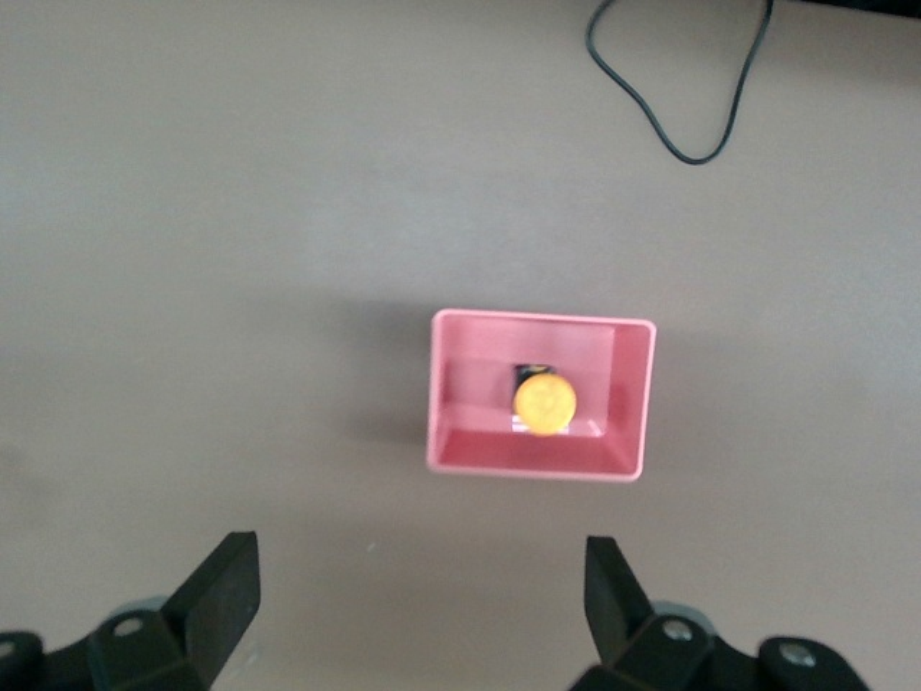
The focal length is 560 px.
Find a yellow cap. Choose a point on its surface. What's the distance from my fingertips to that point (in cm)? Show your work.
Where the fingertips would meet: at (427, 550), depth ≈ 16.4 cm
Yellow cap: at (544, 399), depth ≈ 35.3 cm
Forward = object depth - fingertip depth = 35.3 - 16.4 = 18.9 cm
Right of the fingertips ≈ 6.2 cm
Down from the fingertips ≈ -2.7 cm
Distance = √(forward² + right² + down²) = √(18.9² + 6.2² + (-2.7)²) = 20.1 cm
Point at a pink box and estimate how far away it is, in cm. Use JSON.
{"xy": [599, 353], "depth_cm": 43.3}
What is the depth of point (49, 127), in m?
0.41
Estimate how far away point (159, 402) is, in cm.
44.1
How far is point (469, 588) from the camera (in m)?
0.46
